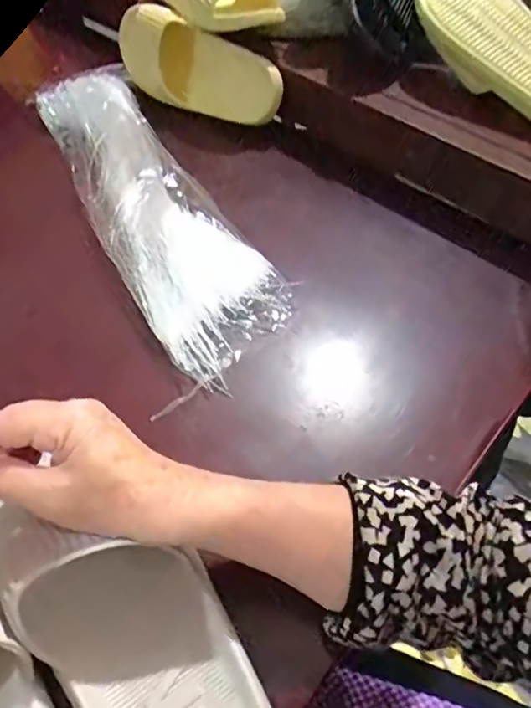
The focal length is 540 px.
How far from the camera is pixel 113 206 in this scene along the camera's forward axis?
1.865 ft

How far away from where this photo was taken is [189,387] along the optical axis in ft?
1.503

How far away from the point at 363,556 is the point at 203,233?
35.3 centimetres

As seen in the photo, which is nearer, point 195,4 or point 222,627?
point 222,627

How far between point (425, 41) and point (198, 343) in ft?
1.437

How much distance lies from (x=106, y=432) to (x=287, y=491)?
11.0 cm

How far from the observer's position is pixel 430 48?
60.6cm

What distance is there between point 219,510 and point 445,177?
46.5 centimetres

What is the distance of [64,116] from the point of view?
0.669 m

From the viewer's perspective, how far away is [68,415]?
0.955 feet

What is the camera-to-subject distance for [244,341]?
48.7 cm

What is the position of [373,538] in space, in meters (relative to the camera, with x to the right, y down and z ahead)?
(0.061, 0.105, 0.305)

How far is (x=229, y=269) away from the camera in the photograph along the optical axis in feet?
1.690

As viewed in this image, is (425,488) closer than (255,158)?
Yes

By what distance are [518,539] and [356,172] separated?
20.66 inches

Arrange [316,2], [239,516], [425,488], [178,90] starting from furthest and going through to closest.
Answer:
[178,90] > [316,2] > [425,488] > [239,516]

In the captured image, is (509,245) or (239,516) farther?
(509,245)

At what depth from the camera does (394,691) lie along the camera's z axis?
496mm

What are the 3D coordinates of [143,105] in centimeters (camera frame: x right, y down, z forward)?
(-15.7, -32.0, 69.2)

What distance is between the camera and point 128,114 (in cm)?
66.1

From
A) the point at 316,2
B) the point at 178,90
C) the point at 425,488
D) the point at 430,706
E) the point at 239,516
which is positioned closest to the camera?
the point at 239,516

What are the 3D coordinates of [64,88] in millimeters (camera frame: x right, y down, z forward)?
(-256, -337, 683)

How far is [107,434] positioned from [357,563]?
157 millimetres
